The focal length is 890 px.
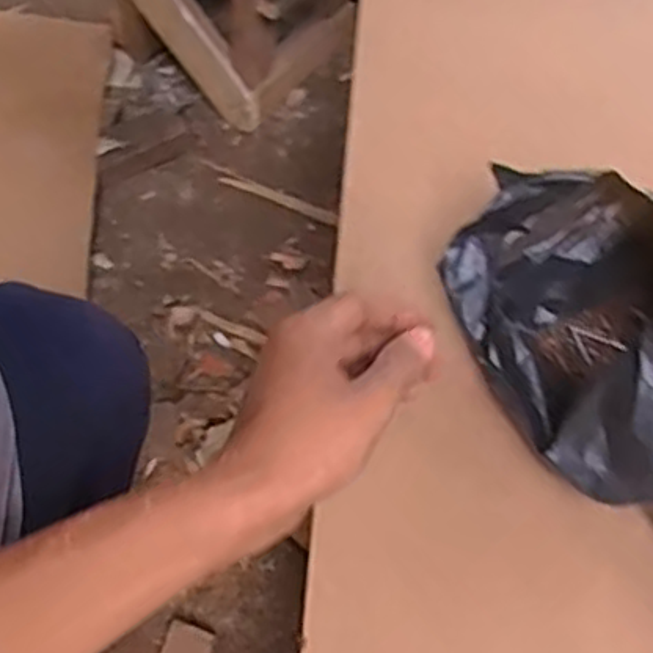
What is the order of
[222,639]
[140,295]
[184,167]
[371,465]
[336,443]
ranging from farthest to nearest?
[184,167] → [140,295] → [222,639] → [371,465] → [336,443]

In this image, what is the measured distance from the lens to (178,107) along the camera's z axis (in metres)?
1.224

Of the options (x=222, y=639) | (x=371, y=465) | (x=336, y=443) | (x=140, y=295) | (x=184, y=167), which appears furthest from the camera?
(x=184, y=167)

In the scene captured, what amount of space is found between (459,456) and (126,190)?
26.07 inches

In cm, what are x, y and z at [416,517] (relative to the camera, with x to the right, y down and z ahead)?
(5.2, 11.1, 52.7)

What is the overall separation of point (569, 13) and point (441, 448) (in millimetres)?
429

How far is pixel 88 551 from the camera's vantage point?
355mm

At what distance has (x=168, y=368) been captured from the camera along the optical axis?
95.1 cm

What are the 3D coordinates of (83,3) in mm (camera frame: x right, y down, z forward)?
(-370, -492, 1327)

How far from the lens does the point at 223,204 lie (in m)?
1.092

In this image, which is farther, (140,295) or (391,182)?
(140,295)

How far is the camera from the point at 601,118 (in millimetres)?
713

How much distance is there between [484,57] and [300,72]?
21.52 inches

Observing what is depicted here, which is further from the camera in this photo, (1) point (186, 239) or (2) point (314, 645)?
(1) point (186, 239)

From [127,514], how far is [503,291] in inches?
12.61

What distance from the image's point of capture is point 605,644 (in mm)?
499

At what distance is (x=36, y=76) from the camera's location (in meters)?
1.111

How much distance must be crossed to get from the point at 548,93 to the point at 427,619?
1.389 ft

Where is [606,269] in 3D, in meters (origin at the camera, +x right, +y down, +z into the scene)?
(0.186, -0.038, 0.610)

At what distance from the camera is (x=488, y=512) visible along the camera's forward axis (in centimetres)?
53.4

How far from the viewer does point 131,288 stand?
100.1 cm

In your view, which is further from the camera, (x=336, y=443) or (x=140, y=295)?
(x=140, y=295)

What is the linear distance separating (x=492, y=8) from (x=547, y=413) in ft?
1.275
